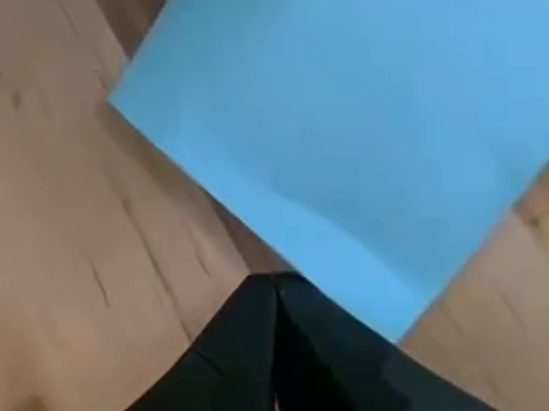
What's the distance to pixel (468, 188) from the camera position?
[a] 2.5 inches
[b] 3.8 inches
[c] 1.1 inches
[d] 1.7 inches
b
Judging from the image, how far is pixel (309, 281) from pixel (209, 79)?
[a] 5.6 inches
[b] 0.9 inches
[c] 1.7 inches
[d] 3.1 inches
c
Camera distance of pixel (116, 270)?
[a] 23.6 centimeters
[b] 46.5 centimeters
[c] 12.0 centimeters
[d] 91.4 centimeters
c
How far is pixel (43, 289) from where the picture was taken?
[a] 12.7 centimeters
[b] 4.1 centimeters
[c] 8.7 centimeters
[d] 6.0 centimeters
a
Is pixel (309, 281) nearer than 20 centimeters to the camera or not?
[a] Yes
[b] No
a
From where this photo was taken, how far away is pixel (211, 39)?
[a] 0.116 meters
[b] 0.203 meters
a
